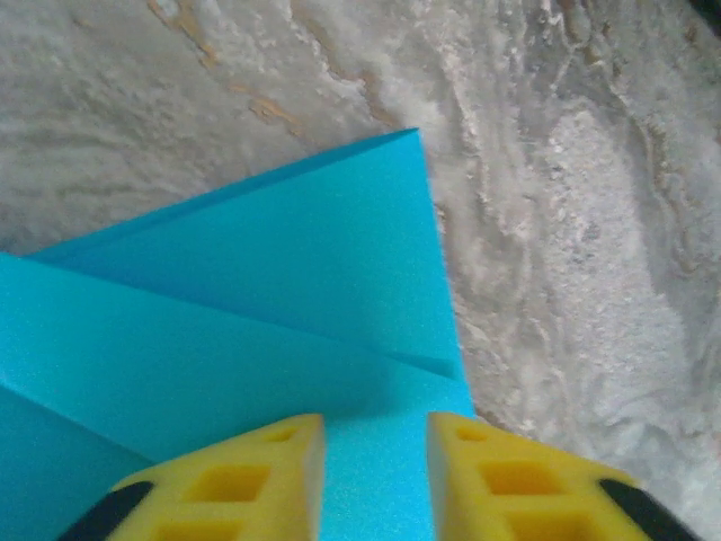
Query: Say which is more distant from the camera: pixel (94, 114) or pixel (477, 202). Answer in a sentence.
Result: When pixel (94, 114) and pixel (477, 202) are compared by camera distance, the farther is pixel (477, 202).
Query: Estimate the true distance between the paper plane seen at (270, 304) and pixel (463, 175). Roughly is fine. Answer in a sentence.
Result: The actual distance between the paper plane seen at (270, 304) and pixel (463, 175) is close to 6 centimetres.
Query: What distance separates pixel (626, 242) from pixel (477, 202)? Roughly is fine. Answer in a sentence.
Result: Taking depth into account, pixel (626, 242) and pixel (477, 202) are 8 centimetres apart.
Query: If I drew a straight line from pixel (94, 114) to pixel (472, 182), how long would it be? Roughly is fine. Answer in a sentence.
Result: Taking depth into account, pixel (94, 114) and pixel (472, 182) are 8 centimetres apart.
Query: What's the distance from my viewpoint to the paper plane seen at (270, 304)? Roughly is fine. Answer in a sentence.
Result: Along the camera's viewing axis, the paper plane seen at (270, 304) is 7 centimetres out.
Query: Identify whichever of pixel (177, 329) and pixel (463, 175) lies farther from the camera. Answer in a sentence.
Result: In this photo, of pixel (177, 329) and pixel (463, 175), the more distant one is pixel (463, 175).
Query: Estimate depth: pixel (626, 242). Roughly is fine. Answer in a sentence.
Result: Pixel (626, 242) is at a depth of 16 centimetres.
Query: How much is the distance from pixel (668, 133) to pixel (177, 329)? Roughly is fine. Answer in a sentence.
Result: Pixel (177, 329) lies at a distance from pixel (668, 133) of about 17 centimetres.
